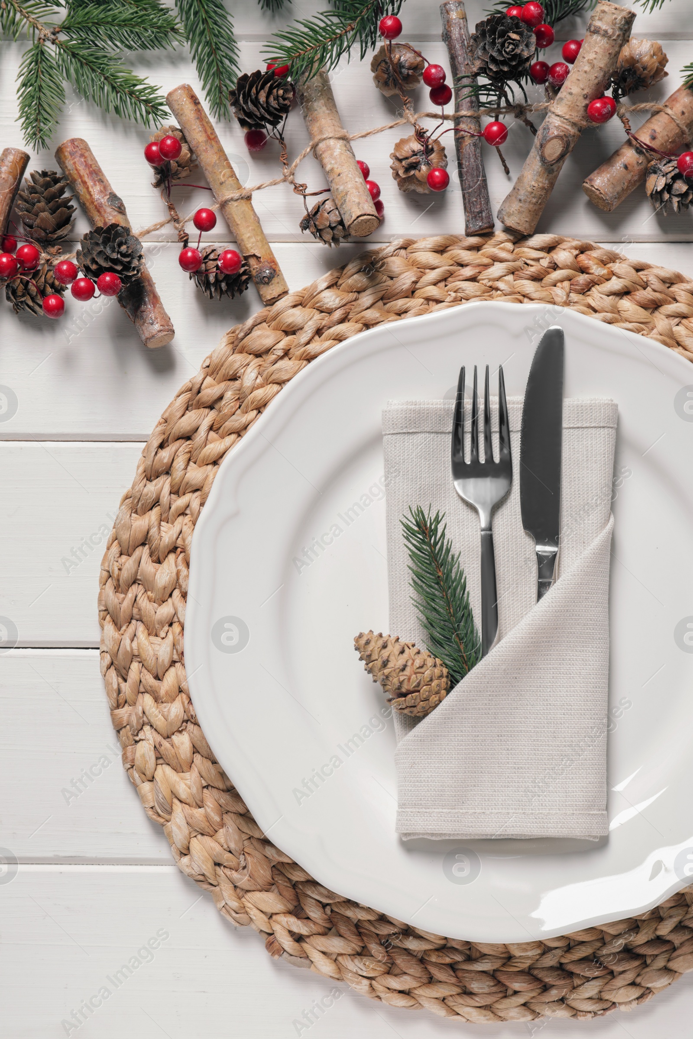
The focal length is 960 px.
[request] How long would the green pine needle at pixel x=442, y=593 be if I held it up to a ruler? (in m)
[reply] Roughly 0.077 meters at its longest.
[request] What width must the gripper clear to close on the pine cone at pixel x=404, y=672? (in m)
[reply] Roughly 0.026 meters.
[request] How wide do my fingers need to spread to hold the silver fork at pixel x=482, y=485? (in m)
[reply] I'd put it at 0.025 meters.
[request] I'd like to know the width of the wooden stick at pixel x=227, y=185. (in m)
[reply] It's about 0.013 meters across.
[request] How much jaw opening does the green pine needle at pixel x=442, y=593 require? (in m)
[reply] I'd say 0.023 meters.
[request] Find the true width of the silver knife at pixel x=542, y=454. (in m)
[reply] I'd estimate 0.017 meters.
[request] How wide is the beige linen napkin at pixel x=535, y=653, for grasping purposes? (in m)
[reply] 0.091 meters or so.
